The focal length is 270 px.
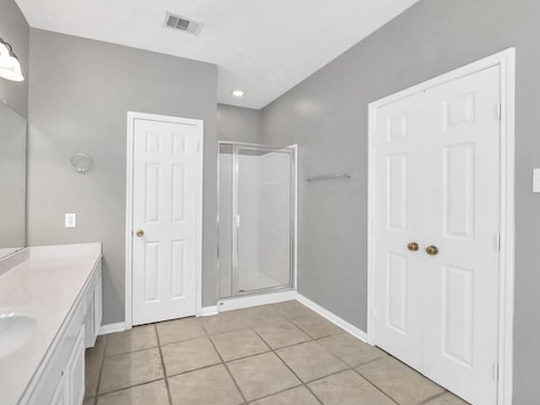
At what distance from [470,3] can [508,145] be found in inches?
35.9

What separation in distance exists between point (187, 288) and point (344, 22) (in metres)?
2.80

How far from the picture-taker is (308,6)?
2.05 metres

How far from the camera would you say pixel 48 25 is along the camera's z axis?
84.3 inches

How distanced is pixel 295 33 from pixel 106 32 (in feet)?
5.40

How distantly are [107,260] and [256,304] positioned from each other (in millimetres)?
1688

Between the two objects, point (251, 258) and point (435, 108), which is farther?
point (251, 258)

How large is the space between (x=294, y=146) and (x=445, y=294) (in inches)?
87.0

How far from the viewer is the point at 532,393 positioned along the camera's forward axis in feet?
4.90

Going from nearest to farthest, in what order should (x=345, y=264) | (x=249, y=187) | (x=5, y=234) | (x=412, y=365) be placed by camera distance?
1. (x=5, y=234)
2. (x=412, y=365)
3. (x=345, y=264)
4. (x=249, y=187)

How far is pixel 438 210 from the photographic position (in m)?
1.92

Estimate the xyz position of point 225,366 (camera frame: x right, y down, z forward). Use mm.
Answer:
(-341, 1220, 2002)

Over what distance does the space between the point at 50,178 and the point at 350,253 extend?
2.74 metres

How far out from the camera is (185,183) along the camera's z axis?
8.93ft

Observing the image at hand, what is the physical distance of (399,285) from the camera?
7.19 feet

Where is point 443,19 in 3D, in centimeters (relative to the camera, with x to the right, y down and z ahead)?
(113, -120, 188)

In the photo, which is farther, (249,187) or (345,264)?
(249,187)

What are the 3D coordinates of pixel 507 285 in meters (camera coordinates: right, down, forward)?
(1.28, 0.45, 1.58)

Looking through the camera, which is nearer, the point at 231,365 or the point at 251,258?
the point at 231,365

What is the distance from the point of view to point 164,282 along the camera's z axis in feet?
8.71

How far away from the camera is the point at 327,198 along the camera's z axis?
292 centimetres

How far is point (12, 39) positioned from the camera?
1.88 m

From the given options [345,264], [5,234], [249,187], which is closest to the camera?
[5,234]
